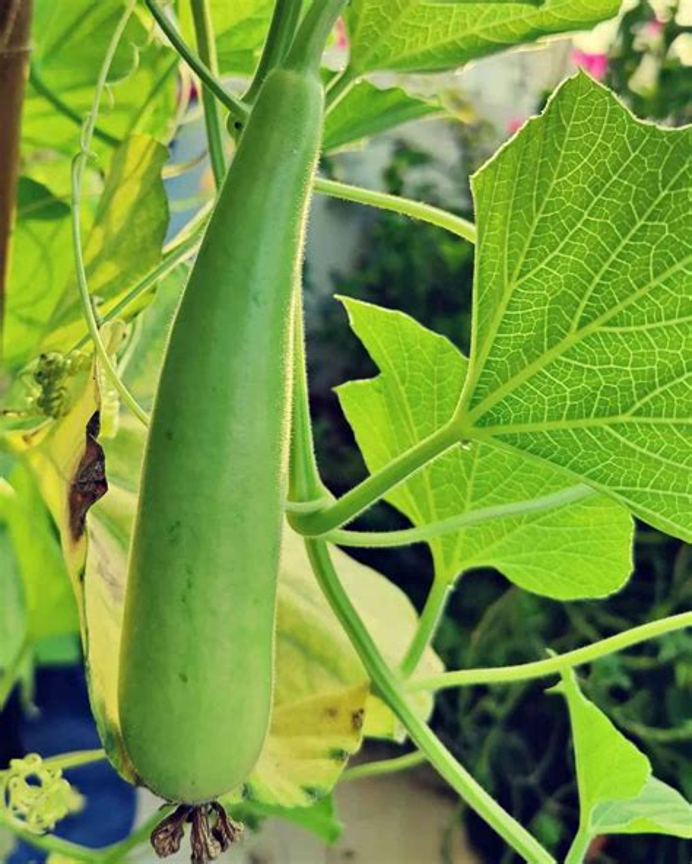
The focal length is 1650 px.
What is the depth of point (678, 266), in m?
0.615
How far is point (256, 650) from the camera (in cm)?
57.4
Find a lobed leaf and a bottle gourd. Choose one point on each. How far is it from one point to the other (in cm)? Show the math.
Lobed leaf: at (478, 472), depth ≈ 82.4 cm
Bottle gourd: at (218, 472), depth ≈ 56.0 cm
Gap in the image plane ≈ 10.9 cm
Depth gap = 82.4 − 56.0 = 26.4 cm
Straight-line distance = √(gap in the image plane² + depth gap²) = √(10.9² + 26.4²) = 28.6 cm
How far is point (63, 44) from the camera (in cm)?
91.5
